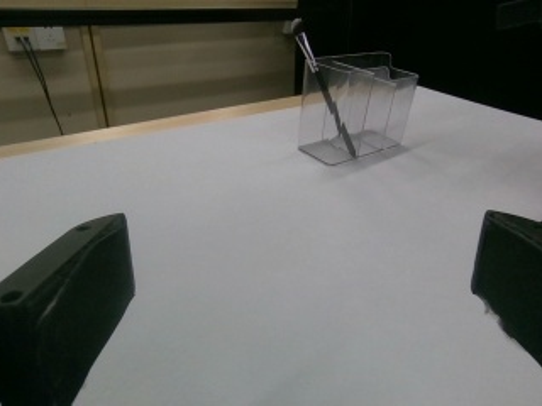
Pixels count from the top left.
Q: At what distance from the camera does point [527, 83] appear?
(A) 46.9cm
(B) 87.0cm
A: (B) 87.0cm
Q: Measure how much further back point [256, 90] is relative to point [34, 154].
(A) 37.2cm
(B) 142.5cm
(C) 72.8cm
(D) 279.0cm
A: (B) 142.5cm
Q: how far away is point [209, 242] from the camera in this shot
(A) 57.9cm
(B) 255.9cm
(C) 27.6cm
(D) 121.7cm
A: (C) 27.6cm
